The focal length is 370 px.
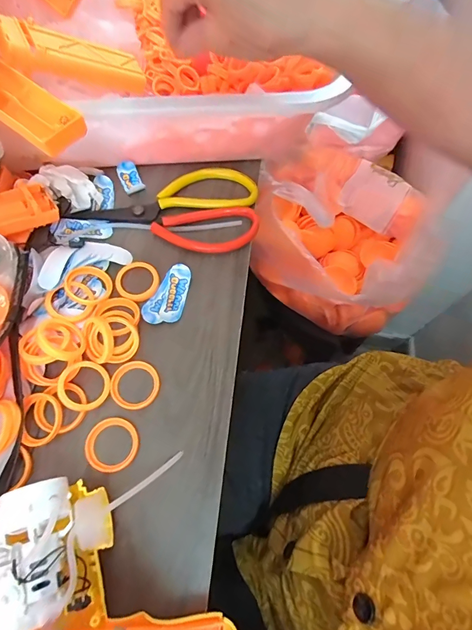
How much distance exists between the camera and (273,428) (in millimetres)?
353

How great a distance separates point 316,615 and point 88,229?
0.336 m

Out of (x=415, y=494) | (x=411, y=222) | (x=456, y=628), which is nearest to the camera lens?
(x=456, y=628)

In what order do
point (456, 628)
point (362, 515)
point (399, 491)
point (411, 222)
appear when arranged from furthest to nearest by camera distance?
point (411, 222)
point (362, 515)
point (399, 491)
point (456, 628)

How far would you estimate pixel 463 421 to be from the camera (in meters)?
0.175

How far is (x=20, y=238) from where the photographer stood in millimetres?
298

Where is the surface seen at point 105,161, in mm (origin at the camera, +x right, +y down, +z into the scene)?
(-120, -141, 339)

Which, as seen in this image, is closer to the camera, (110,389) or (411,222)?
(110,389)

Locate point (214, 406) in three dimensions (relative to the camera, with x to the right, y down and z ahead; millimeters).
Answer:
(-16, 67, 271)

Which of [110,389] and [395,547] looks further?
[110,389]

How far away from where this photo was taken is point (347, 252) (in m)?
0.600

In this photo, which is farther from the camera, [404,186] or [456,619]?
[404,186]

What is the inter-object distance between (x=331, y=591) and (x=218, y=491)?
9.2cm

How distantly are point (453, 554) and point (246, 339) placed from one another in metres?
0.911

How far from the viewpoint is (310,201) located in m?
0.502

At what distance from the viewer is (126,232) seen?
32.5 centimetres

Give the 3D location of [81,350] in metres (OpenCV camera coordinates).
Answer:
(-0.112, 0.026, 0.269)

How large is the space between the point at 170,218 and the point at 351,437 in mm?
236

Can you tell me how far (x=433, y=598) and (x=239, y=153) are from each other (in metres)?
0.342

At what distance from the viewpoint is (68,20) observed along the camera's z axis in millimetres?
299

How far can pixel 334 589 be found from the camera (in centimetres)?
23.3

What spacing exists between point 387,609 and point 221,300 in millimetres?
215

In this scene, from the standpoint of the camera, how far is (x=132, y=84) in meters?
0.312
